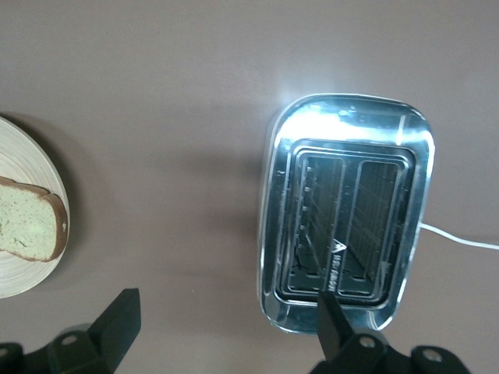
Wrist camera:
### Which lateral direction should the bread at [33, 216] be displaced in so that it is horizontally centred in the frame, the camera remaining stationary?
right

### Does 20 cm of forward motion overshoot the plate at [25, 164], in terms of where the gripper's fingertips end up? (Y/N)
N

### Does the gripper move away from the plate at [25, 164] when it travels right? (Y/N)
Y

### Is 40 cm of forward travel too little to carry the fingertips to the point where they line up with the bread at [33, 216]? (Y/N)
N

### The gripper should steer clear of the plate at [25, 164]. Does that mean moving down or up in the image?
down

